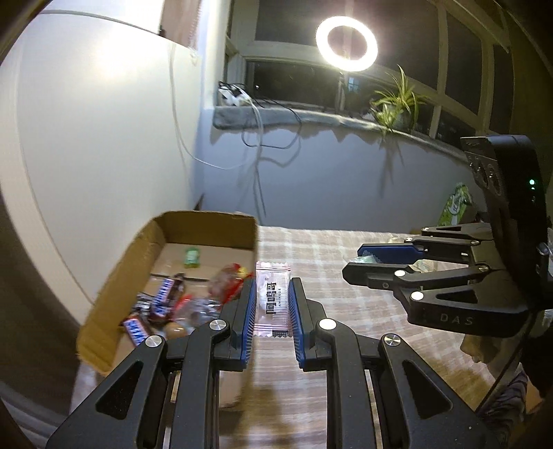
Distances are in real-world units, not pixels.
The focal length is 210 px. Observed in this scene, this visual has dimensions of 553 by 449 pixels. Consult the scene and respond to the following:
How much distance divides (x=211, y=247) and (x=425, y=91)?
188.2 centimetres

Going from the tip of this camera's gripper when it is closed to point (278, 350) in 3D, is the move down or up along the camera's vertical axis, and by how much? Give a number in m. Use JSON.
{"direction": "down", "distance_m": 0.099}

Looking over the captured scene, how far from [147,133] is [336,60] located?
2.480ft

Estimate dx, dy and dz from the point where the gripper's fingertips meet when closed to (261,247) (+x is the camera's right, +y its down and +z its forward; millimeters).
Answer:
(-19, -5, 223)

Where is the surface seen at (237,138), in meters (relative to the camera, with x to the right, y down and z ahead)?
(-0.119, -0.309, 0.670)

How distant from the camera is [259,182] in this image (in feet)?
2.507

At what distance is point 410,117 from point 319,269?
0.722 m

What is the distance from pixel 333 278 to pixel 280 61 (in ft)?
4.578

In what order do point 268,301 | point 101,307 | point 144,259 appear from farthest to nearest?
point 144,259 > point 101,307 > point 268,301

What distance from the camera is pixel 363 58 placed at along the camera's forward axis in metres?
0.605

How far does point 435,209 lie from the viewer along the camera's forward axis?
0.815 m

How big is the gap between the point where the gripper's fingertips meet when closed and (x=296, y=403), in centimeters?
14.0

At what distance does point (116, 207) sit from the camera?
10.61 inches

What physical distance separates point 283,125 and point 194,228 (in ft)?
1.633

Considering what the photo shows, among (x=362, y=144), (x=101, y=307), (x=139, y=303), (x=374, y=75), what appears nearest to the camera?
(x=101, y=307)

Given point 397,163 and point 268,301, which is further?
point 397,163

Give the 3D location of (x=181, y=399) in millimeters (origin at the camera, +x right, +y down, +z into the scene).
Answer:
(-25, 48, 41)

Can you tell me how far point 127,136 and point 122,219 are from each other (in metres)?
0.139

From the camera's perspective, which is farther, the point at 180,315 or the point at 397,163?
the point at 397,163

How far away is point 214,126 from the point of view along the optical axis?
632 mm

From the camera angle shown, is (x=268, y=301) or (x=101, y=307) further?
(x=101, y=307)

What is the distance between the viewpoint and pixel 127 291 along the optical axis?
0.704 ft

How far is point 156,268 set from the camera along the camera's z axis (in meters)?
0.281

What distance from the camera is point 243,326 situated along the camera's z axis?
0.079 meters

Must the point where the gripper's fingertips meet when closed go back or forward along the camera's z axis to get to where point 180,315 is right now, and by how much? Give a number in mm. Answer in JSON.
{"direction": "forward", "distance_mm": 81}

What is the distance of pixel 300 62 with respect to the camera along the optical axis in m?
1.054

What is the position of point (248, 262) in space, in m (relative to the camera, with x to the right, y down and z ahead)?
(-0.037, 0.049, 0.317)
